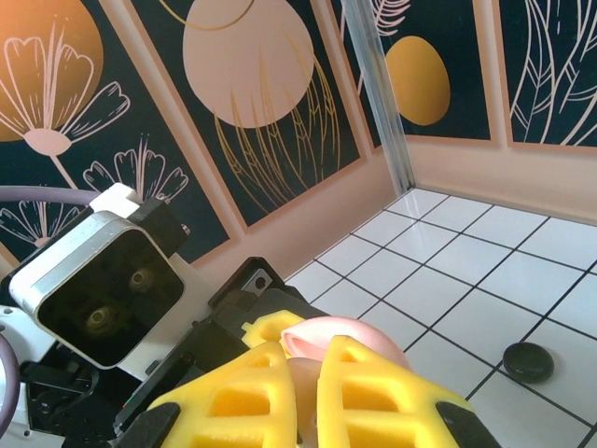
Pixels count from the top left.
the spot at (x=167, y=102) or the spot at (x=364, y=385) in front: the spot at (x=364, y=385)
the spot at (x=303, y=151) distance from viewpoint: 30.6 inches
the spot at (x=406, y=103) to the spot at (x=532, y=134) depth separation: 7.7 inches
